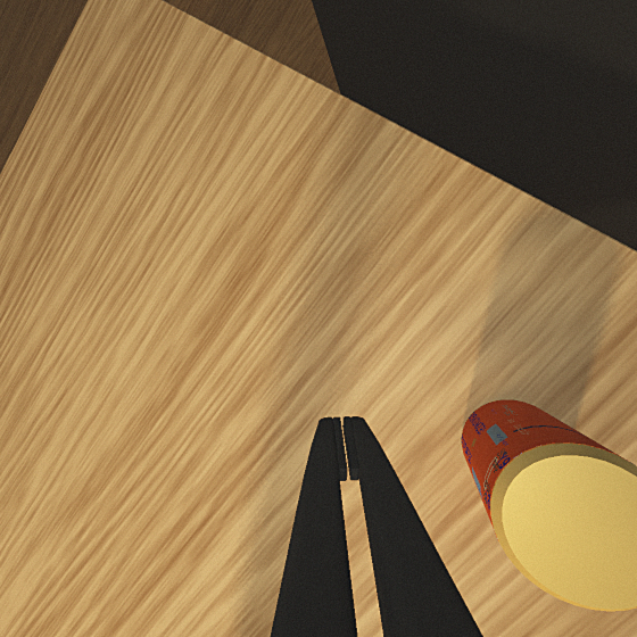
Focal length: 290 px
Robot, is the can @ (556,503) under 30 cm from your finger tips? Write 1 for yes and 0 for no. -> 1
Tell me the gap between the fingertips and the surface at (91,333). In centimeters, please. -> 43.6 cm
Would a move to the left bring the gripper in line with the surface at (470,204)? Write 1 for yes and 0 for no. -> 0
